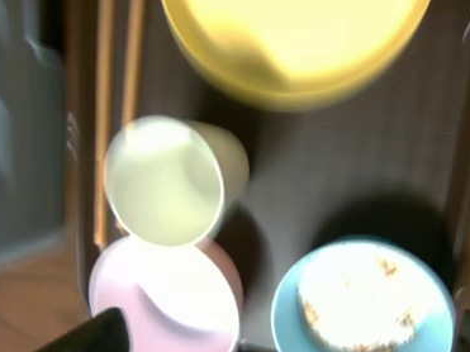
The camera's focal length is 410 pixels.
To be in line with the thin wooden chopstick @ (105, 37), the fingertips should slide 5.6 inches left.
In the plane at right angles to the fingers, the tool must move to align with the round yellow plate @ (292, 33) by 0.1 inches right and 2.1 inches up.
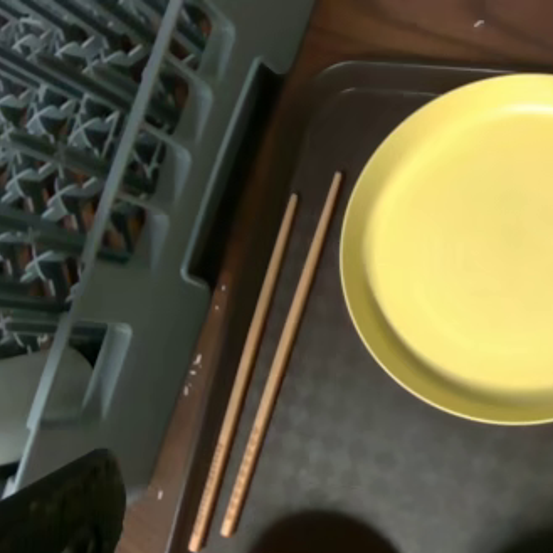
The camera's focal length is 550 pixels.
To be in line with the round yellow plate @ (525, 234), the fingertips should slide 3.5 inches right.
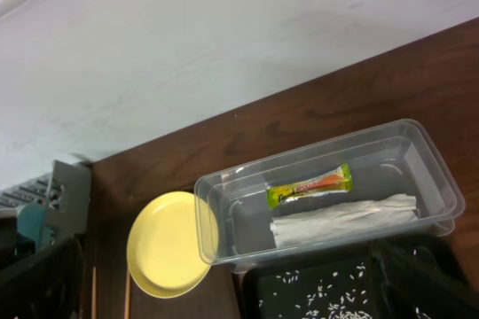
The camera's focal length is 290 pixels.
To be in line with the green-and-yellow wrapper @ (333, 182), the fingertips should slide 6.7 inches right.
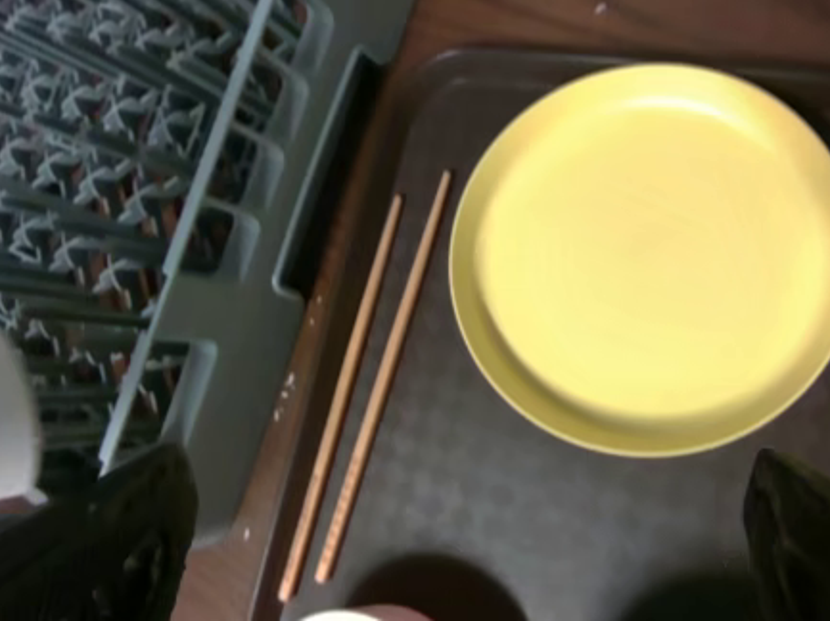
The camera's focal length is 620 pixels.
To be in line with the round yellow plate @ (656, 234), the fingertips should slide 3.7 inches right.
